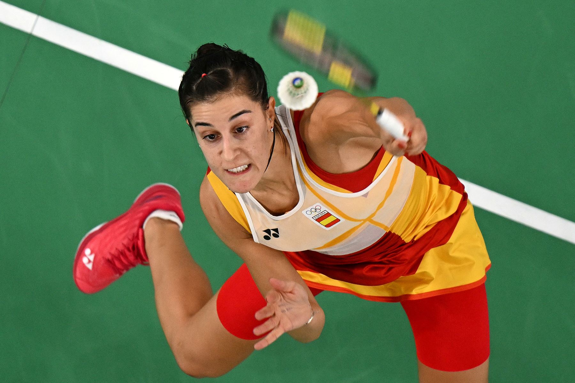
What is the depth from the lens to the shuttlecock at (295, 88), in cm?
842.9
